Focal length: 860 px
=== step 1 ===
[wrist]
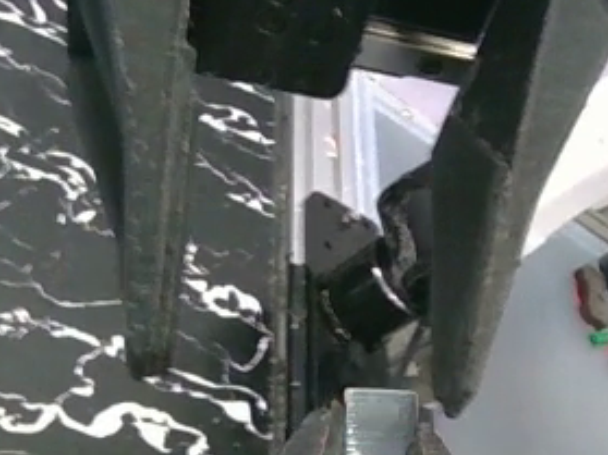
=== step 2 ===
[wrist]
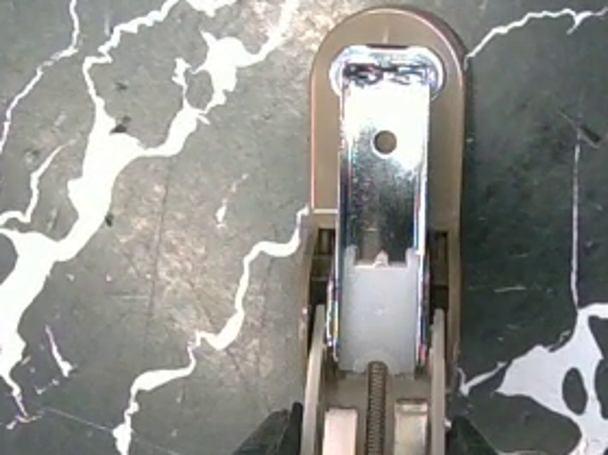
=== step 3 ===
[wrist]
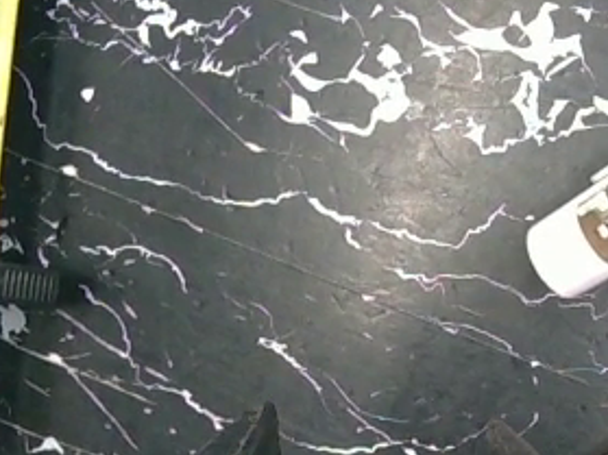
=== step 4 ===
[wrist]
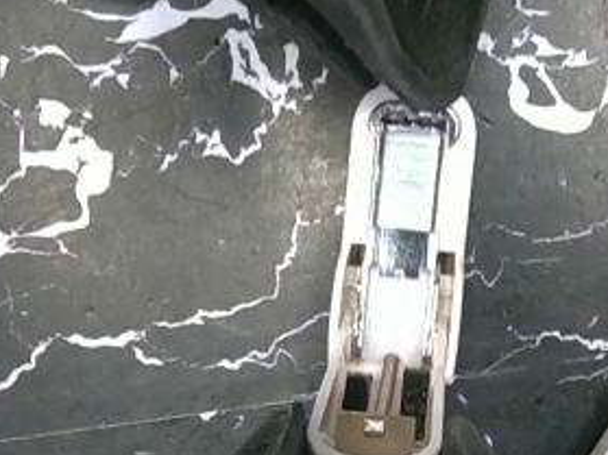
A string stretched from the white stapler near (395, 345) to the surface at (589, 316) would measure 0.052 m.
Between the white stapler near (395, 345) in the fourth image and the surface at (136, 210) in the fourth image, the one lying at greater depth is the surface at (136, 210) in the fourth image.
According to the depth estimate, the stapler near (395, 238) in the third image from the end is 0.146 m from the camera.
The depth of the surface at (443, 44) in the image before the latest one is 0.283 m.
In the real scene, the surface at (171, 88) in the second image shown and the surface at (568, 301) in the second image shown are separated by 0.086 m, point to point.
